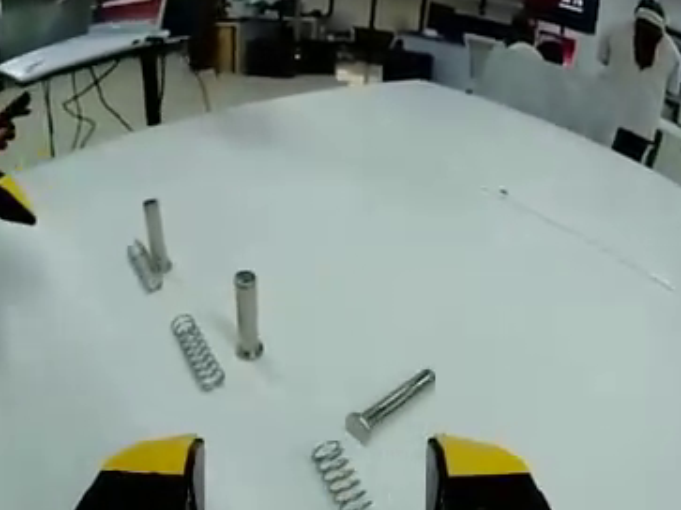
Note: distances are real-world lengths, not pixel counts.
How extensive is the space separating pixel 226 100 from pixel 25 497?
3.751 m

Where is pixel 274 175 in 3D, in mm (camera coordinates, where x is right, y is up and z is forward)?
(-74, 92, 444)

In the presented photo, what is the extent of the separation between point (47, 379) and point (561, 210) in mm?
557

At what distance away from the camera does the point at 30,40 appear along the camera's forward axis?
3.253 m

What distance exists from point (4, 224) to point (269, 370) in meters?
0.358

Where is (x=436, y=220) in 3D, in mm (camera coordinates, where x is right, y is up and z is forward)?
(97, 35, 392)

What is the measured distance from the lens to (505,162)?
581 millimetres

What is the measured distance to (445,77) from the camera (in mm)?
3647

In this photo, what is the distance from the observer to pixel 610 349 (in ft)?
0.842

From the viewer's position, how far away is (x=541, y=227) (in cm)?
40.9

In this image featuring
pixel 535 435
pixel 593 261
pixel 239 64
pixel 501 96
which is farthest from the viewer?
pixel 239 64

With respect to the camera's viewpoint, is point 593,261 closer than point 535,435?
No

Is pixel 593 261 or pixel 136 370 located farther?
pixel 593 261

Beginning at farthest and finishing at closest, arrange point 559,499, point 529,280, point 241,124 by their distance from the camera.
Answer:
1. point 241,124
2. point 529,280
3. point 559,499

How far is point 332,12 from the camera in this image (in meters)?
4.487

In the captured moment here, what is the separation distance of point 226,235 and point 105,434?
0.665 ft

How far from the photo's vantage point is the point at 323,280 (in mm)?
296

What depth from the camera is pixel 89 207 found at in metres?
0.360

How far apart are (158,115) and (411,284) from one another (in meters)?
0.789

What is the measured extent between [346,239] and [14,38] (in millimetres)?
5551

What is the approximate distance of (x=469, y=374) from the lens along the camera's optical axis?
0.233 metres

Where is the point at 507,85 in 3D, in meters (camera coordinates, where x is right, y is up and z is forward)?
(0.595, 0.592, 1.216)

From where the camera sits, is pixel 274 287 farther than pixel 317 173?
No
